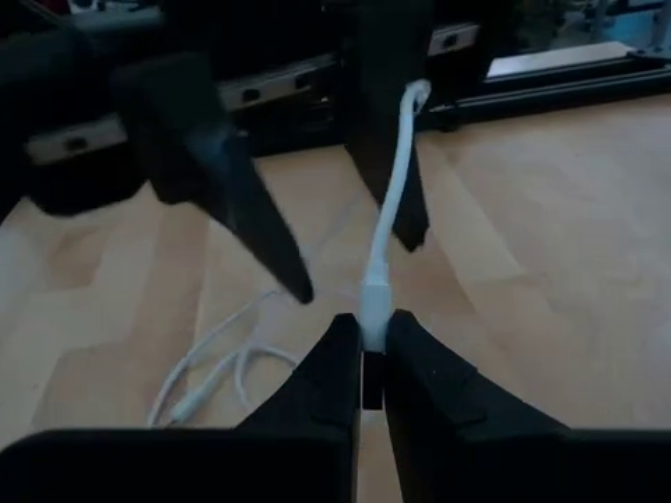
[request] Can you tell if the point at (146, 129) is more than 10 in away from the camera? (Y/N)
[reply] N
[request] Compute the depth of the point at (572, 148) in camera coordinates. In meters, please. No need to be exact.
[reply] Depth: 0.42 m.
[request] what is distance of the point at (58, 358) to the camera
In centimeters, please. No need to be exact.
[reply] Depth: 28 cm.
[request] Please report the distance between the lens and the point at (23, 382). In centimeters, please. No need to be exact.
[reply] Close to 27 cm.
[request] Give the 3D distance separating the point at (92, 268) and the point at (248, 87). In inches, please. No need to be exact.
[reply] ~10 in
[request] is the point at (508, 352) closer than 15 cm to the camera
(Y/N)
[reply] N
